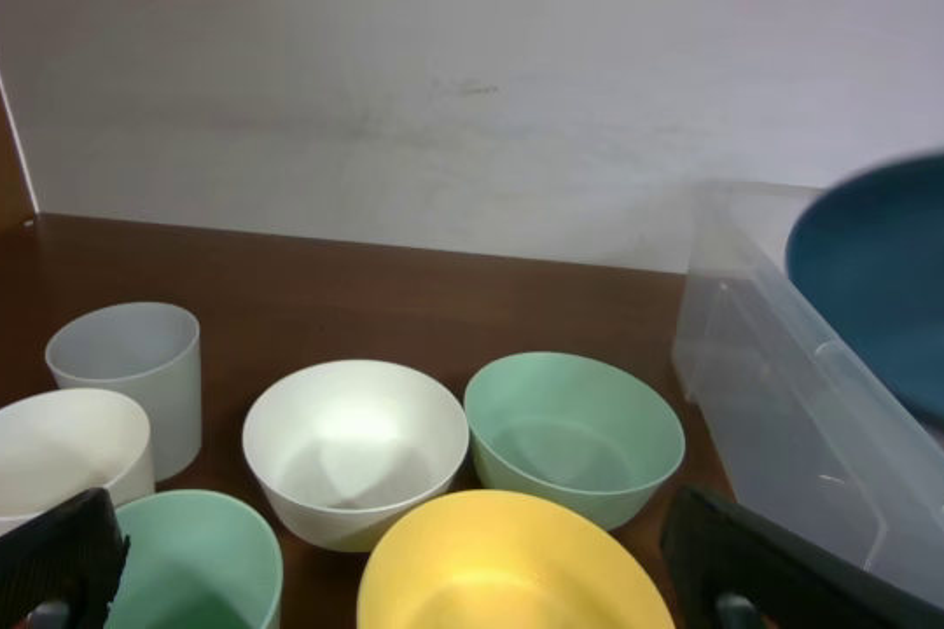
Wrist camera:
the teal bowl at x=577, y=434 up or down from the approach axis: Down.
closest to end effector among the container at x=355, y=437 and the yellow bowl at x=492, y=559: The yellow bowl.
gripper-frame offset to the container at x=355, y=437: 1 in to the left; 6 in down; 8 in forward.
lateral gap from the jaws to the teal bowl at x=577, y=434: 5 in to the right.
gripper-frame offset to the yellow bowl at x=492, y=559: 2 in to the right; 6 in down; 5 in forward.
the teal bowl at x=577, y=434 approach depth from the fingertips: 9 in.
